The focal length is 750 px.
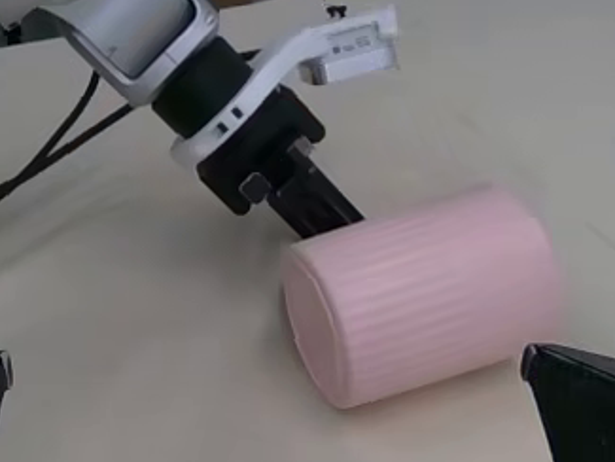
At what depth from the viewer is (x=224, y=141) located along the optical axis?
34.8 cm

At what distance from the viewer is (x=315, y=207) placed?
14.37 inches

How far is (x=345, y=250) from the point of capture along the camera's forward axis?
310mm

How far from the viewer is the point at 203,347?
0.36 metres

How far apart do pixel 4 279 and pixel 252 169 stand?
6.11 inches

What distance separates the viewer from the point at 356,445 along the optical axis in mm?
311

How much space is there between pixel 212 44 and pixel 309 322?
13.5 cm

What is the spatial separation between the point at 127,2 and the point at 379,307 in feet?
0.55

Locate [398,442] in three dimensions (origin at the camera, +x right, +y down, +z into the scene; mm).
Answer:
(38, 89, 312)

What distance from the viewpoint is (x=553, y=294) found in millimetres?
323

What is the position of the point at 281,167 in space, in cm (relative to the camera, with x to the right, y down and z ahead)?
(-1.3, -3.0, 36.1)

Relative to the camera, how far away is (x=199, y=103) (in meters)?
0.34

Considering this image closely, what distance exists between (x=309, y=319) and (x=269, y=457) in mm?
61

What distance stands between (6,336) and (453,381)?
220 millimetres

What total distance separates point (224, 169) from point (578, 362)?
0.28 m

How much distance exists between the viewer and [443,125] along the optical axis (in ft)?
1.78

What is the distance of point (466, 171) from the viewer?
492 mm

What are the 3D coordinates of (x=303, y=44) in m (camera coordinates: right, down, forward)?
(-0.003, -0.084, 0.351)
